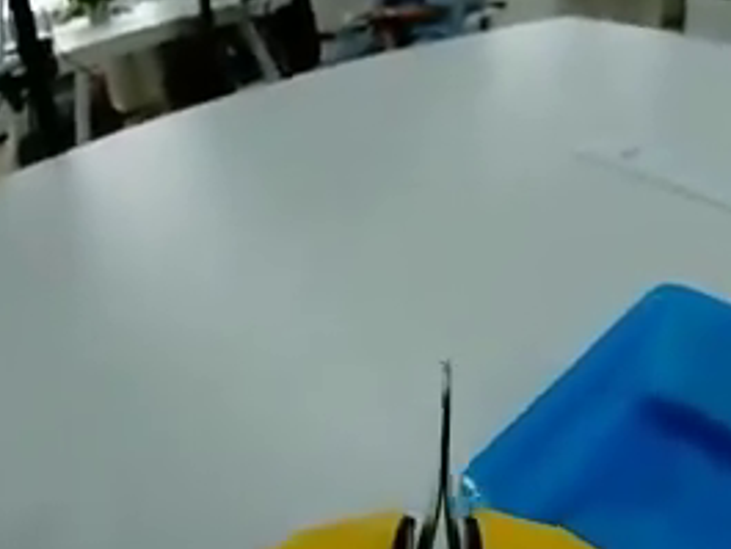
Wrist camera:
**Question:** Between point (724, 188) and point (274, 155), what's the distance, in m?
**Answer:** 0.366 meters or so.

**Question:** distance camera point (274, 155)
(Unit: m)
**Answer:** About 0.498 meters from the camera.

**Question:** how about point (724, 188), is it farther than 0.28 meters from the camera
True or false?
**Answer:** True.

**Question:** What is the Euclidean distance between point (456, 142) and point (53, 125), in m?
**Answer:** ~0.629 meters

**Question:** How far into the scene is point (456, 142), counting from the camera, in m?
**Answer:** I'd say 0.475 meters.

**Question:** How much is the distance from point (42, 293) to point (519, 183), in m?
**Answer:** That's roughly 0.338 meters.

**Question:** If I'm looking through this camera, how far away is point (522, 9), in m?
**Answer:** That's 2.876 meters.

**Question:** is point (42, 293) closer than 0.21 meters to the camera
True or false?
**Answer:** False.

